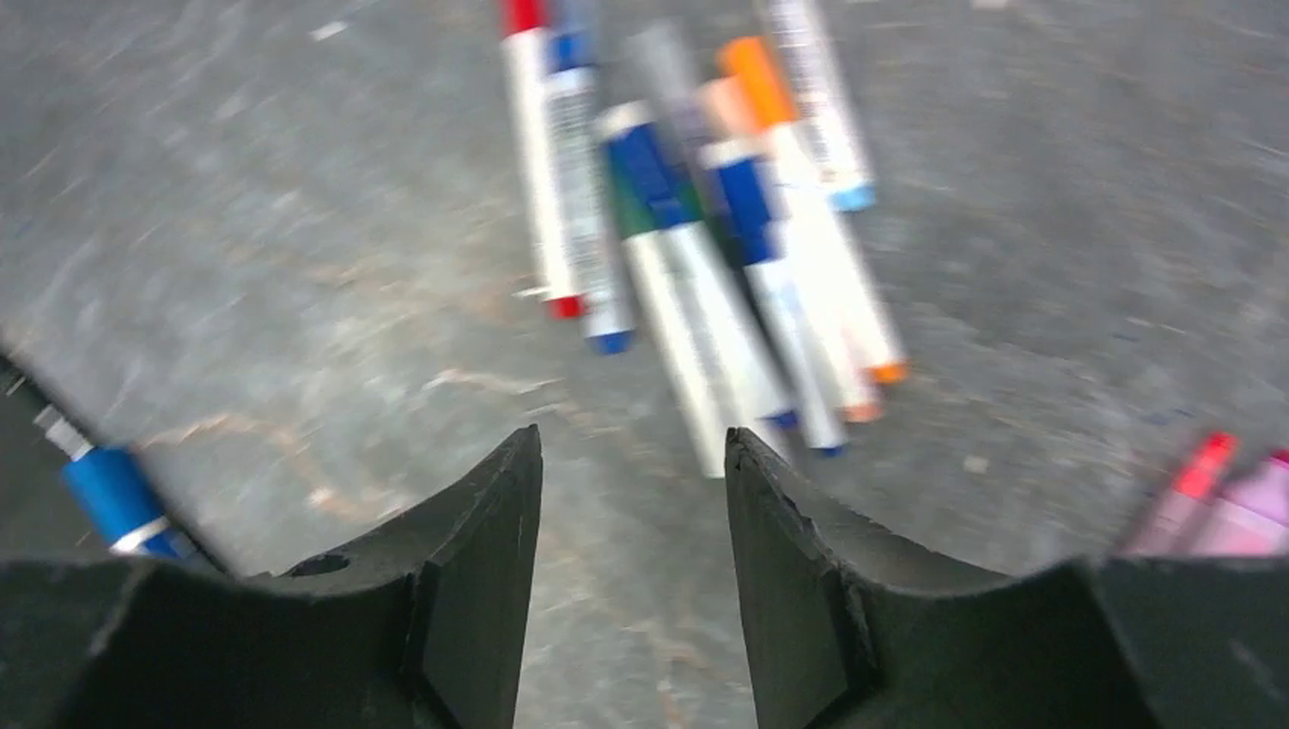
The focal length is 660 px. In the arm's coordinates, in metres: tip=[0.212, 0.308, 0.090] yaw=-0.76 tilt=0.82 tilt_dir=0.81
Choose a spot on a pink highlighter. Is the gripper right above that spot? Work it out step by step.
Pink highlighter: at (1247, 524)
Spot straight below the gripper: (636, 399)
Offset right in the image ≈ 0.207 m
Offset up in the image ≈ -0.041 m
Image right, in the arm's axes = (cos(yaw), sin(yaw)) = (cos(-0.76), sin(-0.76)) = (0.725, -0.689)
Image up, in the arm's axes = (-sin(yaw), cos(yaw)) = (0.689, 0.725)
Move = offset right × image right + offset up × image up = 0.207 × (0.725, -0.689) + (-0.041) × (0.689, 0.725) = (0.122, -0.172) m
New position = tip + move = (0.212, 0.308) + (0.122, -0.172) = (0.334, 0.136) m
Length of the move = √(0.122² + (-0.172)²) = 0.211 m
Lined up (within 0.02 m)? 0.211 ≥ 0.02, so no
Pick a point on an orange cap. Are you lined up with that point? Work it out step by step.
Orange cap: at (745, 56)
Spot straight below the gripper: (636, 399)
Offset right in the image ≈ 0.036 m
Offset up in the image ≈ 0.113 m
Image right, in the arm's axes = (cos(yaw), sin(yaw)) = (cos(-0.76), sin(-0.76)) = (0.725, -0.689)
Image up, in the arm's axes = (-sin(yaw), cos(yaw)) = (0.689, 0.725)
Move = offset right × image right + offset up × image up = 0.036 × (0.725, -0.689) + 0.113 × (0.689, 0.725) = (0.104, 0.057) m
New position = tip + move = (0.212, 0.308) + (0.104, 0.057) = (0.316, 0.365) m
Length of the move = √(0.104² + 0.057²) = 0.119 m
Lined up (within 0.02 m)? 0.119 ≥ 0.02, so no
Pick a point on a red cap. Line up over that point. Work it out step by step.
Red cap: at (1197, 479)
Spot straight below the gripper: (636, 399)
Offset right in the image ≈ 0.200 m
Offset up in the image ≈ -0.028 m
Image right, in the arm's axes = (cos(yaw), sin(yaw)) = (cos(-0.76), sin(-0.76)) = (0.725, -0.689)
Image up, in the arm's axes = (-sin(yaw), cos(yaw)) = (0.689, 0.725)
Move = offset right × image right + offset up × image up = 0.200 × (0.725, -0.689) + (-0.028) × (0.689, 0.725) = (0.126, -0.158) m
New position = tip + move = (0.212, 0.308) + (0.126, -0.158) = (0.338, 0.150) m
Length of the move = √(0.126² + (-0.158)²) = 0.202 m
Lined up to begin with (within 0.02 m)? 0.202 ≥ 0.02, so no
